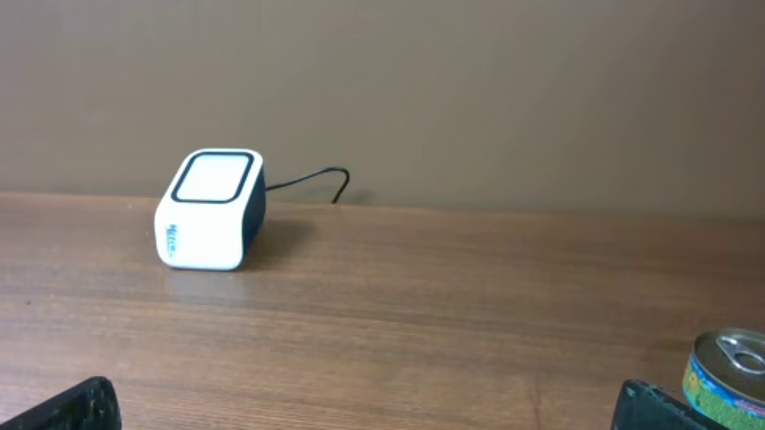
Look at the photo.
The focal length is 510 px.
**Compute the distance between the fingertips and the can seen at [759, 388]. In mm, please.**
320

